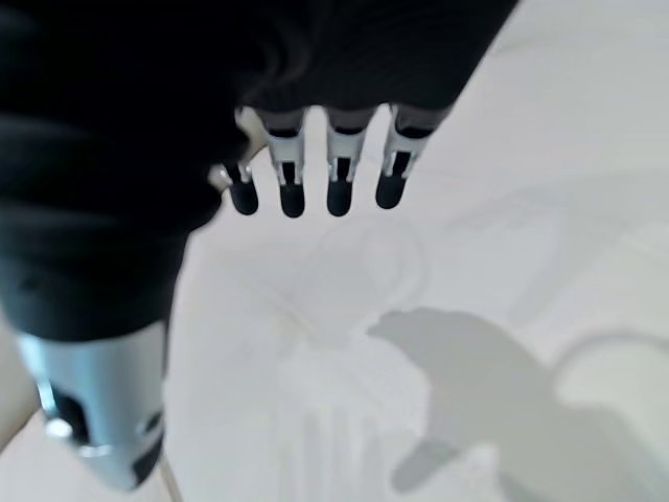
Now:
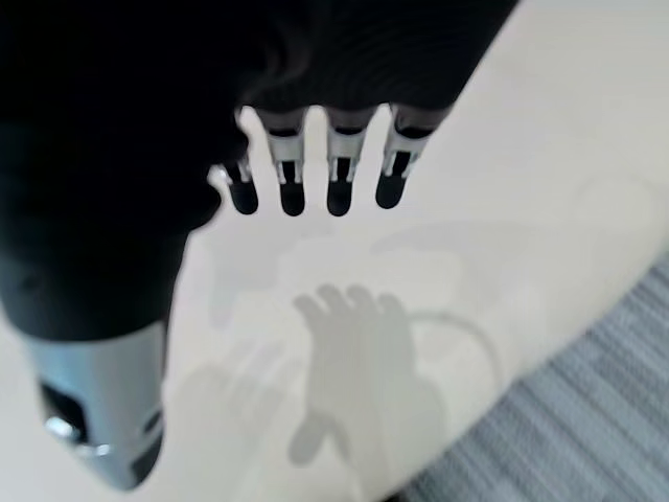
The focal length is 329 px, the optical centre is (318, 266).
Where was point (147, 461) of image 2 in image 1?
on the gripper
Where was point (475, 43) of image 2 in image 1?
on the gripper
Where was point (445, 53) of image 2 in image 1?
on the gripper
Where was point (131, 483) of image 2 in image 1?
on the gripper
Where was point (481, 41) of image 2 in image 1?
on the gripper
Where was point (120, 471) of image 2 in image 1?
on the gripper
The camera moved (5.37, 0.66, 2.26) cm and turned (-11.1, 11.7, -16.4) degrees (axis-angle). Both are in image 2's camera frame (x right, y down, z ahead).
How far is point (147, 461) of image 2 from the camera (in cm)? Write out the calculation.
Match in image 1: it moves with the camera, so can't triangulate
Estimated depth ≈ 7.6 cm
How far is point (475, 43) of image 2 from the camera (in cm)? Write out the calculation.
Match in image 1: it moves with the camera, so can't triangulate
Estimated depth ≈ 6.1 cm
